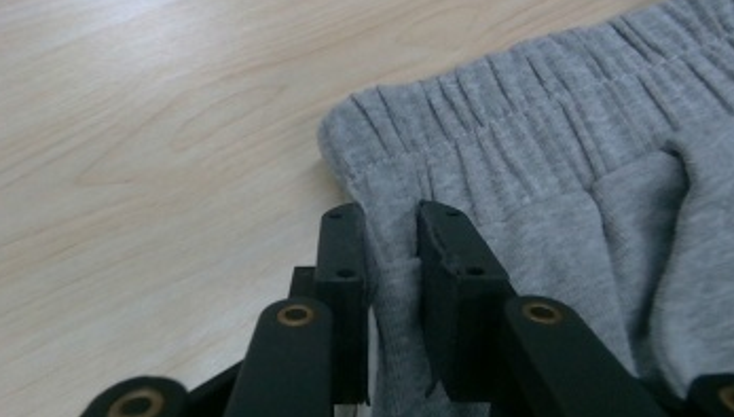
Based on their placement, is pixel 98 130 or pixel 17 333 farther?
pixel 98 130

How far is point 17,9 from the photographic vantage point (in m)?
0.14

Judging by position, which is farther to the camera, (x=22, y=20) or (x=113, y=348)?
(x=22, y=20)

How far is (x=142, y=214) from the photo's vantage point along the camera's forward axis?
0.12 meters

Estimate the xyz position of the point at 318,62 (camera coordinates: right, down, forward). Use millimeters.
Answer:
(-15, -45, 142)

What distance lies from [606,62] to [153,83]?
13.6 cm

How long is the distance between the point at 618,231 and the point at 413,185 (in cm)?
4.8

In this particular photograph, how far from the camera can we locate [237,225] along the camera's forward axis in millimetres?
119

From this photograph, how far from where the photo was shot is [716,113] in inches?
5.11

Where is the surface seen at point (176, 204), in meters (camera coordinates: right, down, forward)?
(-0.051, -0.001, 0.121)

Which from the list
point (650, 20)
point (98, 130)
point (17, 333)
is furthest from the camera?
point (650, 20)

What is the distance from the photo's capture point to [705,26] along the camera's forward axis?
0.15 metres

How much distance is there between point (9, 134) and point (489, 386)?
0.465 feet

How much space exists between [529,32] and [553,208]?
0.07m

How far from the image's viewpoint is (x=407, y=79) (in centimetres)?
13.3

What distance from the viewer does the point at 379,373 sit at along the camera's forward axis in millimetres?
88

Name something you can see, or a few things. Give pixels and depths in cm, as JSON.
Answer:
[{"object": "waistband", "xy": [563, 94], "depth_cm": 12.9}]

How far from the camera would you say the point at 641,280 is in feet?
0.33
